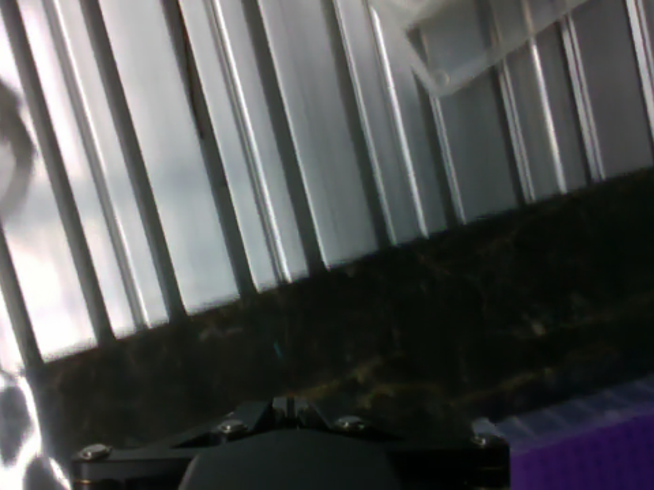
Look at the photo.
What's the distance from my viewpoint to point <27, 257> in cm?
Answer: 31.8
depth of point <104, 169>
Measure in cm.
Answer: 31.8
Report the point-to-point distance between point <104, 169> and point <119, 373>. Measure in cm.
Answer: 10.9
Please report the distance between the lens and point <638, 36>. Measure in cm.
Answer: 33.8
